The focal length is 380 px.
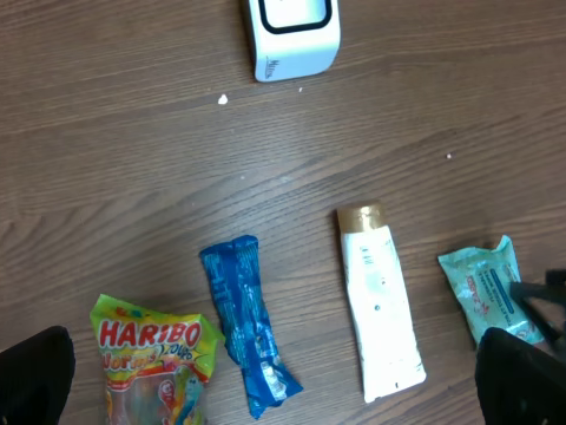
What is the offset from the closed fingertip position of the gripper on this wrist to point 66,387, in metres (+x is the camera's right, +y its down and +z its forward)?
(-0.049, 0.009, -0.003)

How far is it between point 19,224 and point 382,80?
16.94 inches

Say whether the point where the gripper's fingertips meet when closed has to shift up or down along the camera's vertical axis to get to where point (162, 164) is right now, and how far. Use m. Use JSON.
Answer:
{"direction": "up", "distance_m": 0.085}

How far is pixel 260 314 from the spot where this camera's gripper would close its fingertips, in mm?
292

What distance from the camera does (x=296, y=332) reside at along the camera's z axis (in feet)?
1.376

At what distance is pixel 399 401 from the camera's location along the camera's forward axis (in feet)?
1.422

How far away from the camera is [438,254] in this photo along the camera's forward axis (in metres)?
0.454

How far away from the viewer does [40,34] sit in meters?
0.397

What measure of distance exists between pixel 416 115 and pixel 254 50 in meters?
0.209

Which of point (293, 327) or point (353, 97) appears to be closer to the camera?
point (293, 327)

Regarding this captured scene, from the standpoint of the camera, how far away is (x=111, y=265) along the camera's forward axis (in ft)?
1.285

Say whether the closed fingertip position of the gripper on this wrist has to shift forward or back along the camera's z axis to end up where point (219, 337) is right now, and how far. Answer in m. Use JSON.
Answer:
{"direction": "forward", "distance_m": 0.271}

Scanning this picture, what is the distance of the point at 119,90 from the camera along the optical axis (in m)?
0.406

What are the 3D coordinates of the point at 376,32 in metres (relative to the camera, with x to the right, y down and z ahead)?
(0.112, -0.216, 0.462)

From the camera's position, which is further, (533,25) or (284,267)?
(533,25)

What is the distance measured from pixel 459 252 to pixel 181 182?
32.6 cm

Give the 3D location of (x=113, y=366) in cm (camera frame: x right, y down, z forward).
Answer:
(-15.7, 14.3, 34.7)

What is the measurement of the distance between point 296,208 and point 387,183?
4.40 inches

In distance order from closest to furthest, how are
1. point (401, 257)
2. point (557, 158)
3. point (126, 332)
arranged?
point (126, 332) → point (401, 257) → point (557, 158)

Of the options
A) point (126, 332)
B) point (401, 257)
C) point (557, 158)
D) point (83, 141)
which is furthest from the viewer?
point (557, 158)

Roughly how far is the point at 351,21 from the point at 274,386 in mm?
416

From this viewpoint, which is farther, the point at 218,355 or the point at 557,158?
the point at 557,158

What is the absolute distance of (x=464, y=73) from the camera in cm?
47.8

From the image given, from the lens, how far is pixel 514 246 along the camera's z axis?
472mm

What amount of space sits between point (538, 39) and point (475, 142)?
0.549 feet

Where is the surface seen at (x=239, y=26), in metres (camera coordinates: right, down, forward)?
(-0.049, -0.212, 0.434)

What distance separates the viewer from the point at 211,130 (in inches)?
16.52
